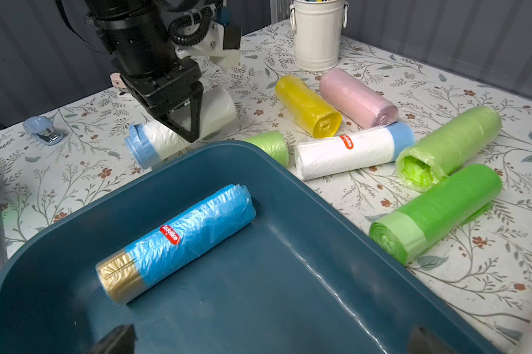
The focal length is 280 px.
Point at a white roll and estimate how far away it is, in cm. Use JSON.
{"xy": [371, 147], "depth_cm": 33.8}
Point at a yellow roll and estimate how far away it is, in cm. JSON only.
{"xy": [316, 116], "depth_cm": 38.7}
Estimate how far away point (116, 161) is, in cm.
41.3
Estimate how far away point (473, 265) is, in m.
0.270
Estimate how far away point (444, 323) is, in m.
0.175
